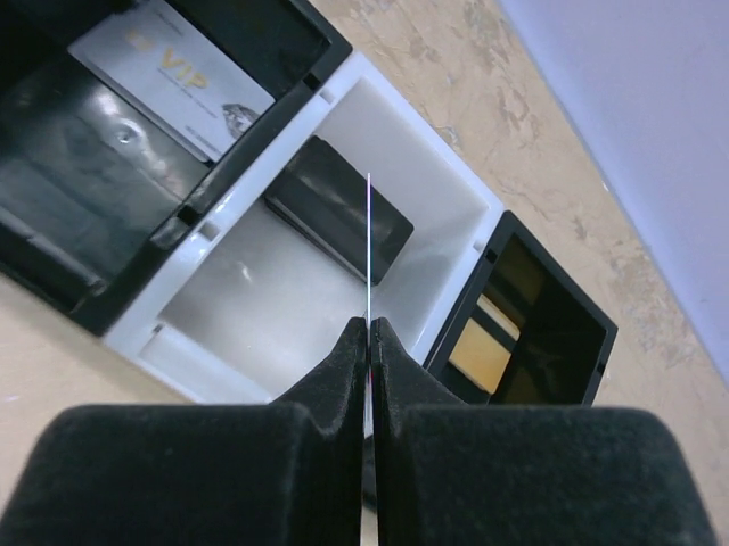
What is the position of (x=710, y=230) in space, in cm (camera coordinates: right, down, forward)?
(33.4, -4.8, 43.6)

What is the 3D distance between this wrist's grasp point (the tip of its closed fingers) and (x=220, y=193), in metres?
0.09

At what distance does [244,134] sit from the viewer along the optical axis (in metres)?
0.19

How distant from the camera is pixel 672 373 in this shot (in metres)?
0.46

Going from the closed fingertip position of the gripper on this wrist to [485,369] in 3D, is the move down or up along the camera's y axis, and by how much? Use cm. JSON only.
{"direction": "down", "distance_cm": 5.0}

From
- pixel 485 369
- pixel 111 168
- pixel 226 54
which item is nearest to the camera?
pixel 111 168

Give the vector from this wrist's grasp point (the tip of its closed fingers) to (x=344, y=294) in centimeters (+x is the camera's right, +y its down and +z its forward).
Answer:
(-1.7, -0.6, 13.9)

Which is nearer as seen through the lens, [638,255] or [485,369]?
[485,369]

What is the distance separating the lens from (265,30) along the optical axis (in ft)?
0.77

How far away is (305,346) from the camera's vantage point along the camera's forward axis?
0.889 feet

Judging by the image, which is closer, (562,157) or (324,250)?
(324,250)

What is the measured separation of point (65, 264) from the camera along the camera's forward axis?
0.597 feet

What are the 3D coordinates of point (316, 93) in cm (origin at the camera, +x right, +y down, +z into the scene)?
(-2.6, -8.7, 21.0)

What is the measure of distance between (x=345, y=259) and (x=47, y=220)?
157 mm

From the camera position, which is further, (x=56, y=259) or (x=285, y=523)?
(x=56, y=259)

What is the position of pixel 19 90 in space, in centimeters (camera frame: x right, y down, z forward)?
(-17.0, -9.1, 21.4)

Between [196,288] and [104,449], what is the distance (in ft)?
0.75

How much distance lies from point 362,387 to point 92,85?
235 mm

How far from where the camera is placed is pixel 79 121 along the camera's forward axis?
0.744 feet

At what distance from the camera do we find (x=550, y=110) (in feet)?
1.38

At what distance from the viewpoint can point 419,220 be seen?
0.970 ft

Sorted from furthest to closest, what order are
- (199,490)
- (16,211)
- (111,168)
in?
(111,168)
(16,211)
(199,490)

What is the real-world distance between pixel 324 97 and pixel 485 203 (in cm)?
10.7

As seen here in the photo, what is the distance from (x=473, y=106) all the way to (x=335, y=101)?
19.7 centimetres

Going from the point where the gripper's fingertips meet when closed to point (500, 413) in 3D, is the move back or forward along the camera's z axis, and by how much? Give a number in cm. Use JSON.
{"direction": "back", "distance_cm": 11.6}

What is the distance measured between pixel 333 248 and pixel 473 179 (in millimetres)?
93

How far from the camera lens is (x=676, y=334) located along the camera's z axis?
471 mm
